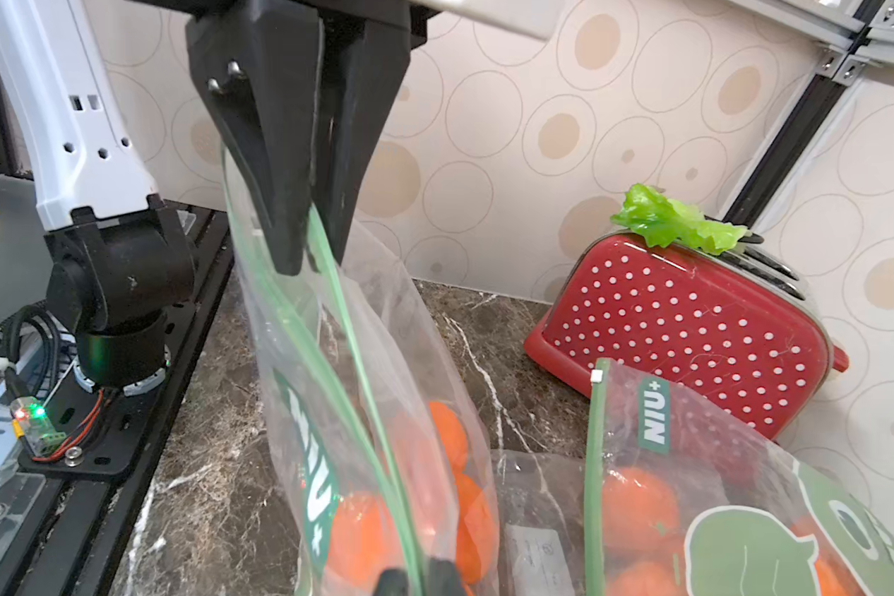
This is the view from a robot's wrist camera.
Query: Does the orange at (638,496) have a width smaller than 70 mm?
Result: yes
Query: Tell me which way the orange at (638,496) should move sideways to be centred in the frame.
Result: left
